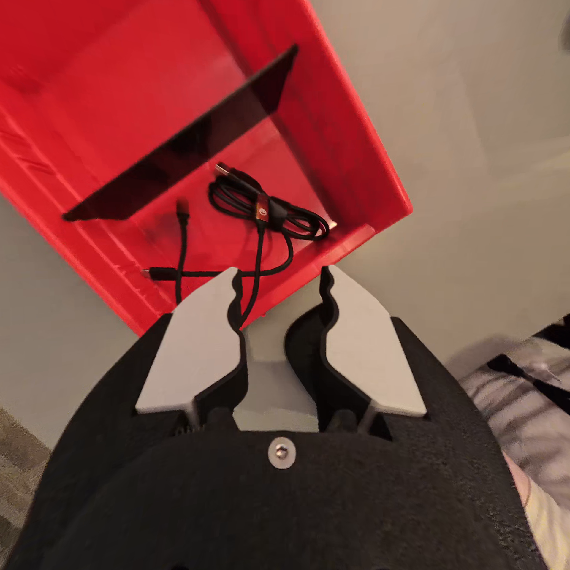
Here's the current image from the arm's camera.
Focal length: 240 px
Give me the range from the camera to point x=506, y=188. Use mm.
The depth of point x=506, y=188 is 281 millimetres.
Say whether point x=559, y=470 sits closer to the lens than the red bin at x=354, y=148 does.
nope
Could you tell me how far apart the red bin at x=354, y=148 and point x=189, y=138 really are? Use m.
distance from the red bin at x=354, y=148 to point x=189, y=138 is roughly 0.124 metres
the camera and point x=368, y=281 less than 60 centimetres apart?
yep
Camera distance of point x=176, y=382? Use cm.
Along the camera's viewing axis, point x=176, y=382 is 6.7 centimetres out.
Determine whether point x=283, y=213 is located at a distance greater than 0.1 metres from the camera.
yep
